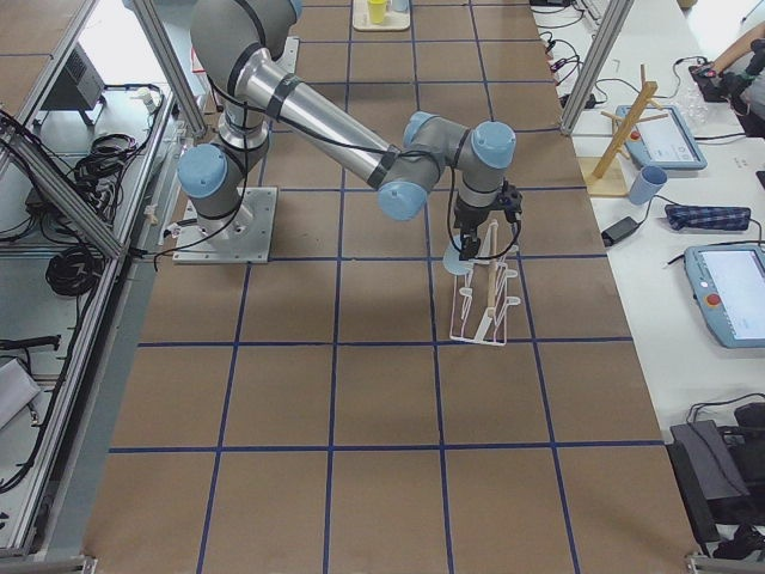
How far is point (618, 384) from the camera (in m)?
1.00
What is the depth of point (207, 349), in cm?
105.4
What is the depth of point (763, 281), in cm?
118.8
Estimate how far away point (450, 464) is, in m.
0.93
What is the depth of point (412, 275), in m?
1.15
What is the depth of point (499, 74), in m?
1.56
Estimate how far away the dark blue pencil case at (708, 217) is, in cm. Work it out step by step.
Actual span ≈ 23.6 cm
Opposite edges: (667, 217), (750, 217)
Span in the image = 750 - 667 = 83 px
Focal length ≈ 440 px
Depth = focal length × actual span / span in the image = 440 × 23.6 / 83 = 125.1 cm
